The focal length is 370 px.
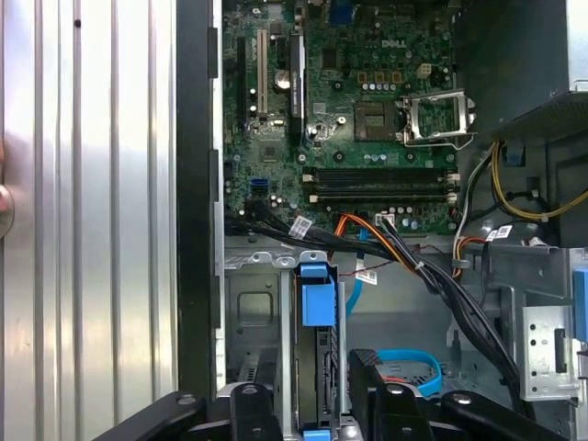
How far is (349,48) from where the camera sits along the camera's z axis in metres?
0.382

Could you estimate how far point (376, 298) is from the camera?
0.394 m

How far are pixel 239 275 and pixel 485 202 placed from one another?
0.276 m

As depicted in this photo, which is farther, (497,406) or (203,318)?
(203,318)

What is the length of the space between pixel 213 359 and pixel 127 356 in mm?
214

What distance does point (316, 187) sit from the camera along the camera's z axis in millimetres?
364

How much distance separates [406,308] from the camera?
0.395 meters

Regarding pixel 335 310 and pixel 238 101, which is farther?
pixel 238 101

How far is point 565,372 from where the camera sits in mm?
234

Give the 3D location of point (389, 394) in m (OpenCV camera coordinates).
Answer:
(0.028, 0.049, 0.105)

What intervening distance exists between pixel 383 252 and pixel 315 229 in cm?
6.9

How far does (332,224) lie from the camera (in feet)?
1.215

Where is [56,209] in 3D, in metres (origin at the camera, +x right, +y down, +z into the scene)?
(-0.249, -0.018, 0.381)

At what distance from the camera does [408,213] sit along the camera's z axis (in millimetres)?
376

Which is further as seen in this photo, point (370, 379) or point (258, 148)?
point (258, 148)

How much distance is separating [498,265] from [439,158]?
127mm

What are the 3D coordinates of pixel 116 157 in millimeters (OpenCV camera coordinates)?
(-188, -73, 386)

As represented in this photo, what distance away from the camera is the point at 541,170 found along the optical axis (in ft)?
1.302

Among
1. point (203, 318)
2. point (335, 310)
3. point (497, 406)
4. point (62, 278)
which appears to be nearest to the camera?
point (497, 406)

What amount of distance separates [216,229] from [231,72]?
224mm

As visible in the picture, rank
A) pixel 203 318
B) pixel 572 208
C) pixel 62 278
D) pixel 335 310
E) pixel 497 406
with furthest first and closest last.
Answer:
1. pixel 62 278
2. pixel 572 208
3. pixel 335 310
4. pixel 203 318
5. pixel 497 406

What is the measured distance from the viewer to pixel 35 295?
376 millimetres

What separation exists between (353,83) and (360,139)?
61 mm
